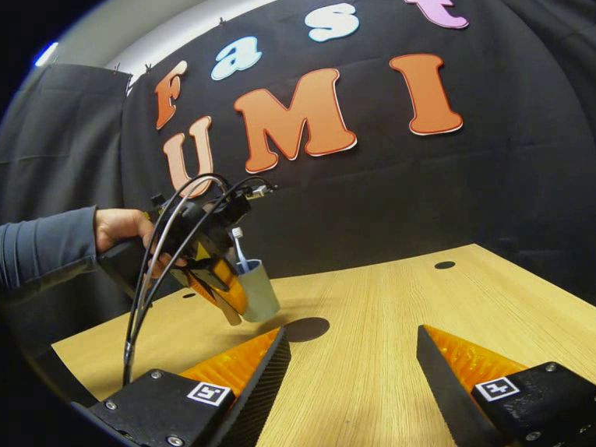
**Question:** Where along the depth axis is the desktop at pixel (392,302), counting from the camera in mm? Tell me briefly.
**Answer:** Looks like 409 mm.

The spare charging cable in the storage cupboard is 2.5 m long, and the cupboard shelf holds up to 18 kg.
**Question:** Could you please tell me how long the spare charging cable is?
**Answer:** The spare charging cable is 2.5 m long.

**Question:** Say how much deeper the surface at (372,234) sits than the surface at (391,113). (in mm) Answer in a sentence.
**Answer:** My estimate is 109 mm.

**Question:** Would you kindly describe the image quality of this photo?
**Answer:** Fairly clear, with wide-angle fisheye distortion.

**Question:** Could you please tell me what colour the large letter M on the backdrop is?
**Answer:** The large letter M is orange.

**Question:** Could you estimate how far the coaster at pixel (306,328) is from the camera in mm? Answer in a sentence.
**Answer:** It's 395 mm away.

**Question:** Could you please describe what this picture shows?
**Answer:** A person's hand holds a gripper device with cables next to a cup containing a toothbrush on a wooden table, with colourful letters on a dark curtain behind and another gripper's jaws in the foreground.

